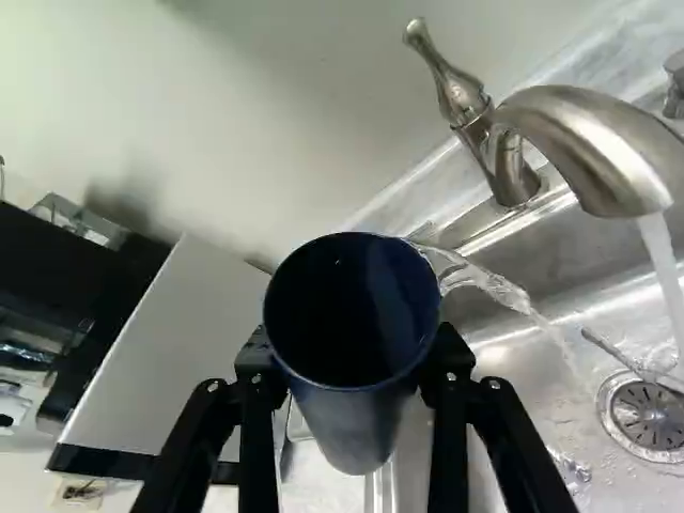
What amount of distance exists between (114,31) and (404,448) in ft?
2.22

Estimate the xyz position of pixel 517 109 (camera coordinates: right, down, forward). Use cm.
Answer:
(11.3, -10.7, 17.1)

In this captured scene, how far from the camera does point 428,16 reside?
30.5cm

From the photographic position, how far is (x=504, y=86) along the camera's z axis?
14.06 inches

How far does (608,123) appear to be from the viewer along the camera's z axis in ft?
0.41

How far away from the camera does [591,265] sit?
377 millimetres

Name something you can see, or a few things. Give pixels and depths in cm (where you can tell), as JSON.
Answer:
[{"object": "faucet", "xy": [588, 127], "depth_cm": 13.1}, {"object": "blue cup", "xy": [353, 343]}]

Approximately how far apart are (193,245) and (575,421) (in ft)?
2.29

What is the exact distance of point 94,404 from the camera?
303 millimetres

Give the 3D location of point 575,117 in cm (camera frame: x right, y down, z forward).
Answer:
(12.3, -8.2, 13.6)

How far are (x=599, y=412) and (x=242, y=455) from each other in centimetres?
49.5

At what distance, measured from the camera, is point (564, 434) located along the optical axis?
14.51 inches

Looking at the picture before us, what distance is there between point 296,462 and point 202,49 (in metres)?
0.65

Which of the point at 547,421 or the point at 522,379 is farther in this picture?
the point at 522,379

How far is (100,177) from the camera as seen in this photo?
0.48 m

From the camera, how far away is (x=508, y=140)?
0.765 feet

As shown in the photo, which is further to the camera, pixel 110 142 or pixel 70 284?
pixel 110 142

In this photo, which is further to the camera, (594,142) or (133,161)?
(133,161)
